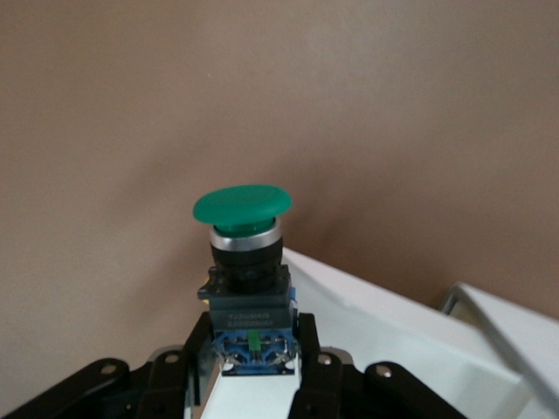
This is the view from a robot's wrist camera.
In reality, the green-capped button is 3.7 cm wide.
